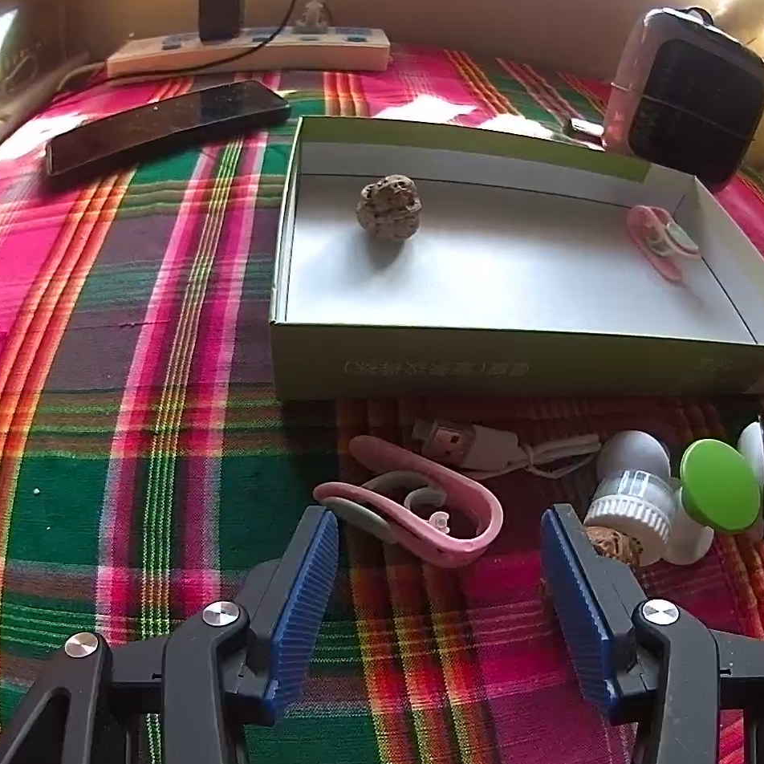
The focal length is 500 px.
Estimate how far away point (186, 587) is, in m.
0.115
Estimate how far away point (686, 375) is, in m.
0.173
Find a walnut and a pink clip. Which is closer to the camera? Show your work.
Walnut: at (389, 206), depth ~ 19.1 cm
Pink clip: at (662, 234), depth ~ 23.5 cm
Depths: 19.1 < 23.5
Closer: walnut
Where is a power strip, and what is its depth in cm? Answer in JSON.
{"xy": [331, 53], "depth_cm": 34.1}
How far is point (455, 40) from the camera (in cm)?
47.0
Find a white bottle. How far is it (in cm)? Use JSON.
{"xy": [630, 495], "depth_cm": 13.0}
